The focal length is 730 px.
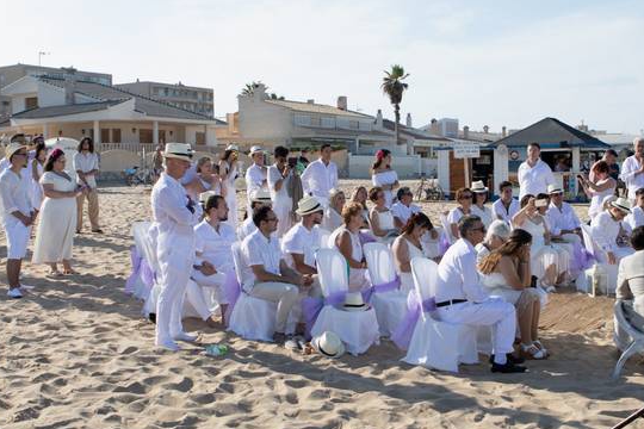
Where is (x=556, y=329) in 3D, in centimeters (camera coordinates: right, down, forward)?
(219, 108, 665)

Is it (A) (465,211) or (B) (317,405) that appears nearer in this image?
(B) (317,405)

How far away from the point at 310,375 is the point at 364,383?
43 centimetres

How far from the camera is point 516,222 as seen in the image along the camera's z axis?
8.30 meters

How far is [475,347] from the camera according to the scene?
5.68 m

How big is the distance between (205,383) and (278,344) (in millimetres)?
1142

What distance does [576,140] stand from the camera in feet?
74.5

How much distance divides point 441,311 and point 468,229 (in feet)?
2.22

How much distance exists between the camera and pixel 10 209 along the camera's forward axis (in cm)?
856

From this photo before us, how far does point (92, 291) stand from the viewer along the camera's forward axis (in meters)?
8.54

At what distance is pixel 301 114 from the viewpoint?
179 feet

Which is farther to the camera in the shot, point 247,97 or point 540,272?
point 247,97

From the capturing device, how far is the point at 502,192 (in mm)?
9017

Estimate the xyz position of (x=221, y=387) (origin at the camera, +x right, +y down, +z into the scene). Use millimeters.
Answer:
(-679, 1190, 5165)

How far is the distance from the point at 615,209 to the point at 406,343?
136 inches

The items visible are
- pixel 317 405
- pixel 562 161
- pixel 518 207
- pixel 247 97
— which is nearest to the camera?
pixel 317 405

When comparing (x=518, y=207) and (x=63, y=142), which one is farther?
(x=63, y=142)

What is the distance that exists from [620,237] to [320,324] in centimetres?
401

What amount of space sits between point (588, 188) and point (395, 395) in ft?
16.4

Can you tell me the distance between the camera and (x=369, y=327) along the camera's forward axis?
609 centimetres

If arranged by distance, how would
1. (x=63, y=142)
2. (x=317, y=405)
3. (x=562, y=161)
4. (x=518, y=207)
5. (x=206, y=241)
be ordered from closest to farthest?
(x=317, y=405)
(x=206, y=241)
(x=518, y=207)
(x=63, y=142)
(x=562, y=161)

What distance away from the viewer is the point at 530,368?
216 inches

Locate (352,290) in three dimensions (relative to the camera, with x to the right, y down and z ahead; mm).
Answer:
(269, 648, 6273)
